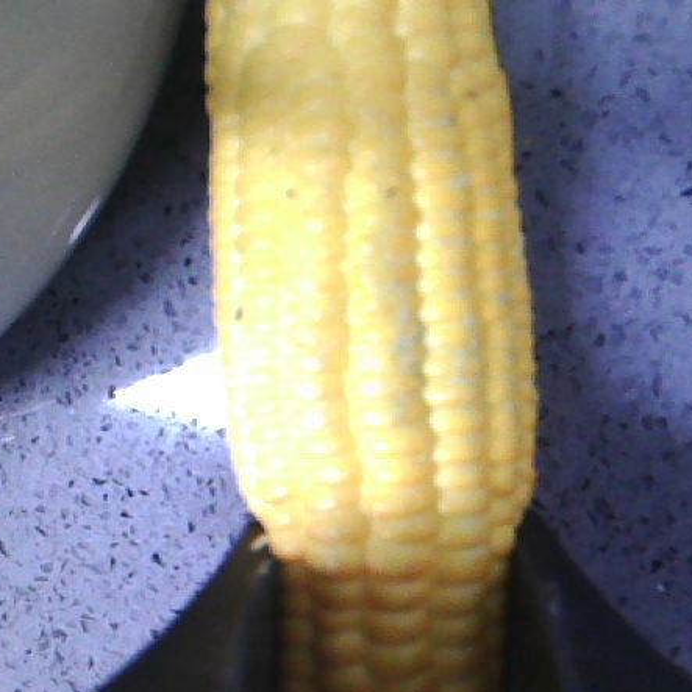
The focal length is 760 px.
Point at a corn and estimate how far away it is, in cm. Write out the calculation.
Pixel: (372, 305)
Edges: (226, 381), (532, 362)
Span in pixels = sqrt((532 - 226)^2 + (381 - 362)^2) = 307 px
Real span ≈ 3.9 cm
Distance from the camera = focal length * real span / span in pixels = 760 * 3.9 / 307 = 9.7 cm
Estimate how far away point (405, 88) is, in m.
0.093
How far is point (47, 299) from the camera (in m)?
0.157
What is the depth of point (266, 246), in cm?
9.4
